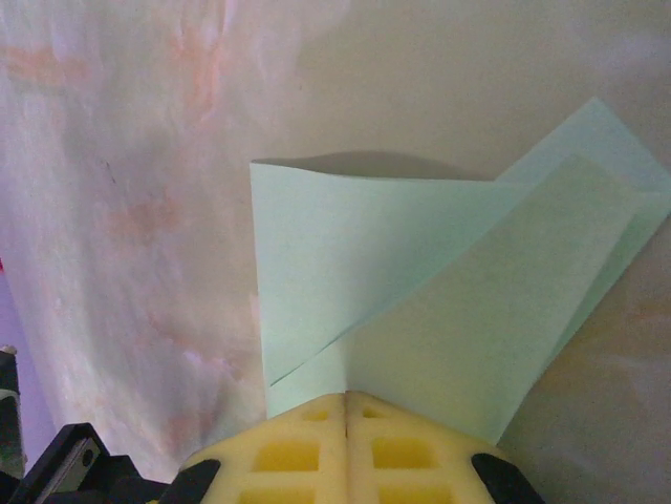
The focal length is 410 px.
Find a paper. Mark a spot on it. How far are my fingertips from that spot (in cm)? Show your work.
Where the fingertips would meet: pixel (346, 412), depth ≈ 9.3 cm
Paper: pixel (411, 293), depth ≈ 7.6 cm
Forward = object depth − fingertip depth = 7.6 − 9.3 = -1.7 cm
Right of the fingertips ≈ 1.2 cm
Down from the fingertips ≈ -2.9 cm
Straight-line distance = √(forward² + right² + down²) = √((-1.7)² + 1.2² + (-2.9)²) = 3.6 cm
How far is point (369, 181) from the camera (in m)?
0.076
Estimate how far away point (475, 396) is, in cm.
7.1
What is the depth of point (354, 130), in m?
0.076
